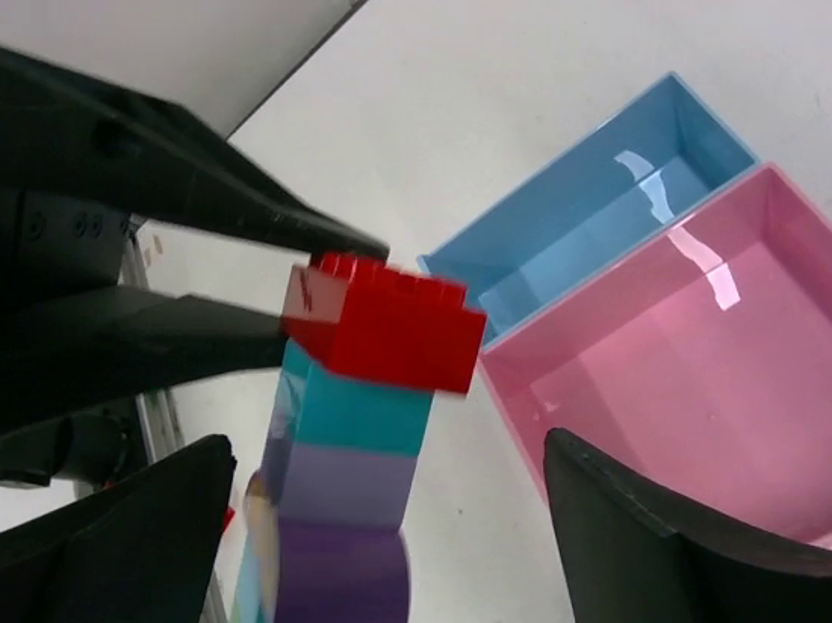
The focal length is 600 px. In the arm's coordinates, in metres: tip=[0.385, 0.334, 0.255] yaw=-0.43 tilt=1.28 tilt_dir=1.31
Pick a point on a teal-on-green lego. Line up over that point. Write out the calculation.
Teal-on-green lego: at (325, 409)
Going straight down, the gripper lands at: (387, 444)
Offset right in the picture ≈ -0.003 m
Offset up in the picture ≈ 0.005 m
Picture right, in the arm's axes = (cos(yaw), sin(yaw)) = (cos(-0.43), sin(-0.43)) = (0.909, -0.417)
Picture up, in the arm's axes = (-sin(yaw), cos(yaw)) = (0.417, 0.909)
Move = offset right × picture right + offset up × picture up = -0.003 × (0.909, -0.417) + 0.005 × (0.417, 0.909) = (-0.001, 0.006) m
Goal = tip + move = (0.385, 0.334) + (-0.001, 0.006) = (0.384, 0.340) m
Distance to move = √((-0.001)² + 0.006²) = 0.006 m
Lined up to begin with (within 0.02 m)? 0.006 < 0.02, so yes
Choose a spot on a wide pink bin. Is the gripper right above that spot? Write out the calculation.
Wide pink bin: at (719, 362)
Going straight down, the gripper lands at: (387, 444)
Offset right in the picture ≈ 0.076 m
Offset up in the picture ≈ 0.080 m
Picture right, in the arm's axes = (cos(yaw), sin(yaw)) = (cos(-0.43), sin(-0.43)) = (0.909, -0.417)
Picture up, in the arm's axes = (-sin(yaw), cos(yaw)) = (0.417, 0.909)
Move = offset right × picture right + offset up × picture up = 0.076 × (0.909, -0.417) + 0.080 × (0.417, 0.909) = (0.102, 0.041) m
Goal = tip + move = (0.385, 0.334) + (0.102, 0.041) = (0.487, 0.375) m
Distance to move = √(0.102² + 0.041²) = 0.110 m
Lined up (within 0.02 m)? 0.110 ≥ 0.02, so no
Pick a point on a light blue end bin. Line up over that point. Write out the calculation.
Light blue end bin: at (639, 174)
Going straight down, the gripper lands at: (387, 444)
Offset right in the picture ≈ 0.054 m
Offset up in the picture ≈ 0.202 m
Picture right, in the arm's axes = (cos(yaw), sin(yaw)) = (cos(-0.43), sin(-0.43)) = (0.909, -0.417)
Picture up, in the arm's axes = (-sin(yaw), cos(yaw)) = (0.417, 0.909)
Move = offset right × picture right + offset up × picture up = 0.054 × (0.909, -0.417) + 0.202 × (0.417, 0.909) = (0.133, 0.161) m
Goal = tip + move = (0.385, 0.334) + (0.133, 0.161) = (0.518, 0.495) m
Distance to move = √(0.133² + 0.161²) = 0.209 m
Lined up to begin with (within 0.02 m)? 0.209 ≥ 0.02, so no
